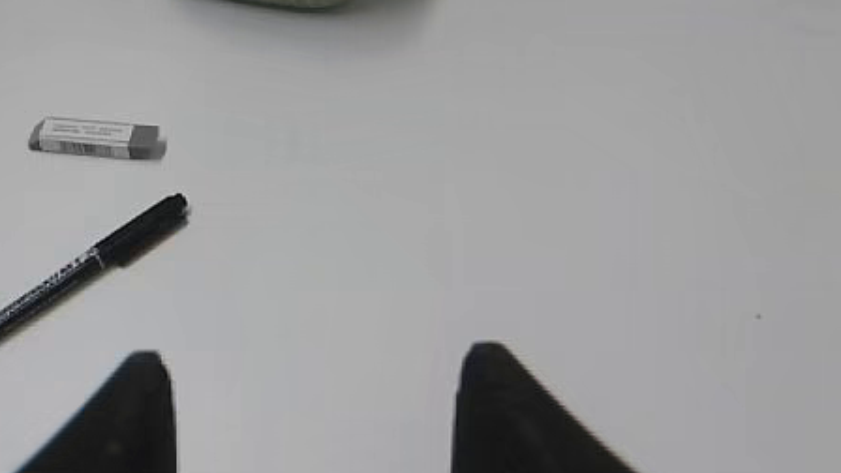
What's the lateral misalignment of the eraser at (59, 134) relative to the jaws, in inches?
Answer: 4.7 inches left
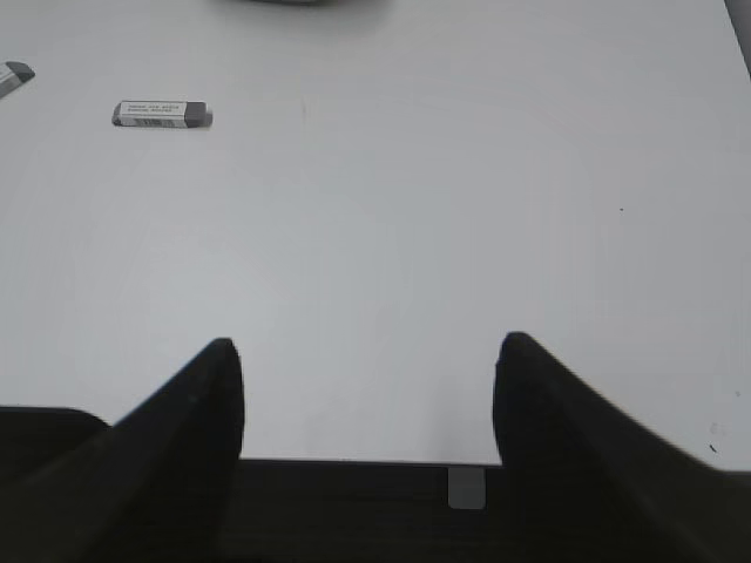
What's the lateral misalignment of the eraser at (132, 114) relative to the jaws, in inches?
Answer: 6.1 inches left
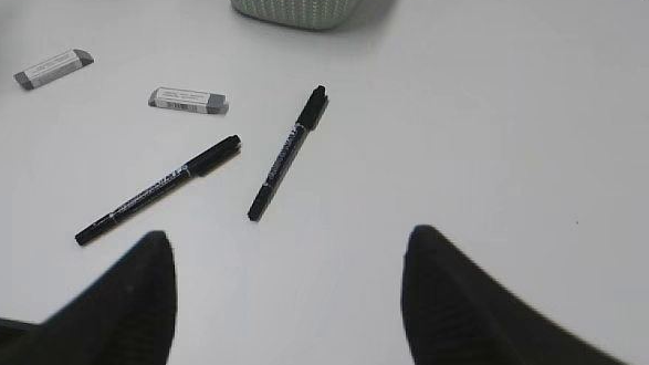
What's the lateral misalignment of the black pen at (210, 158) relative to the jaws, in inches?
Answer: 2.3 inches left
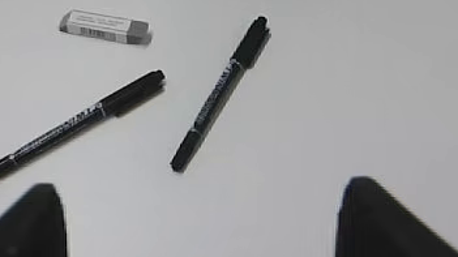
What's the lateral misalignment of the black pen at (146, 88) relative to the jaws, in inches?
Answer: 1.3 inches left
